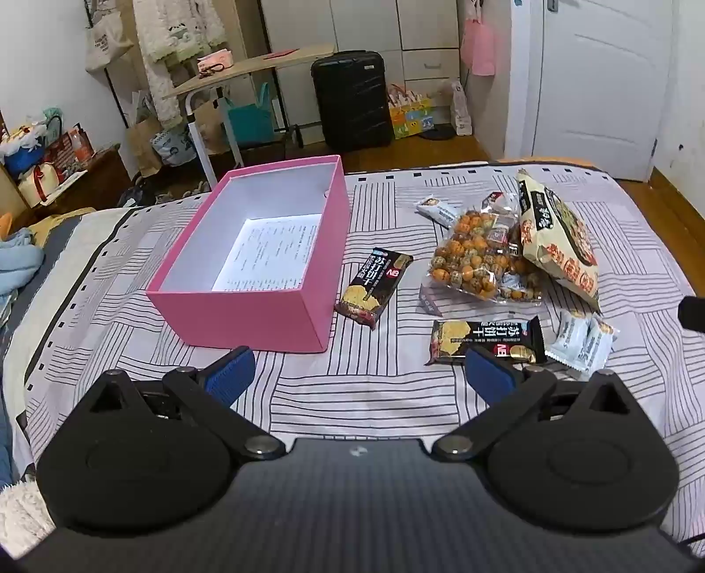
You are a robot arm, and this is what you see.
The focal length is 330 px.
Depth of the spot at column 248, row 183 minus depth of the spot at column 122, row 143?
roughly -36.4 inches
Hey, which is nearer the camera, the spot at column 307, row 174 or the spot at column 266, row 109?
the spot at column 307, row 174
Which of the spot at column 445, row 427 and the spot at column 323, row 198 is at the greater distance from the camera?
the spot at column 323, row 198
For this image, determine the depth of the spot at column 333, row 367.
roughly 14.0 inches
